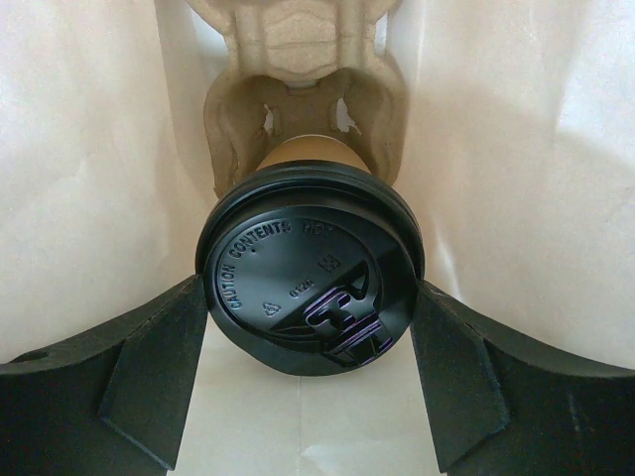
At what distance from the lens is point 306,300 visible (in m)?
0.141

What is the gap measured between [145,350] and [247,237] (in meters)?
0.050

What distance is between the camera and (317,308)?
0.142 meters

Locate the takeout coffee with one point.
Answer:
[299,262]

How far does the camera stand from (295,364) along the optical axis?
0.502 feet

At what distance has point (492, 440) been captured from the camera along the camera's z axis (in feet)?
0.257

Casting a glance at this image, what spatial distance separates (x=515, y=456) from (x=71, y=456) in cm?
8.0

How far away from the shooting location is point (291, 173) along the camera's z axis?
130 millimetres

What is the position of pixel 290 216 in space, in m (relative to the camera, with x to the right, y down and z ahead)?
(-0.008, -0.006, 0.125)

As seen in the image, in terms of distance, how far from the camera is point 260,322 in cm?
14.6

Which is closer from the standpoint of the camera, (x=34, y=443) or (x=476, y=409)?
(x=34, y=443)

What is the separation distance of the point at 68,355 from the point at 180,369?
1.77 inches

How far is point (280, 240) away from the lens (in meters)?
0.130

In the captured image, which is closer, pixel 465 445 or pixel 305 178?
pixel 465 445

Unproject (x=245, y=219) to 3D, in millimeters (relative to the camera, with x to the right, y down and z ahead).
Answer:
(-23, -5, 126)

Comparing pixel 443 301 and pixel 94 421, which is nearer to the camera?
pixel 94 421

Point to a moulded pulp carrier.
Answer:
[299,41]

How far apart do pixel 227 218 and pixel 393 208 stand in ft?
0.184

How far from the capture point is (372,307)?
0.140 m
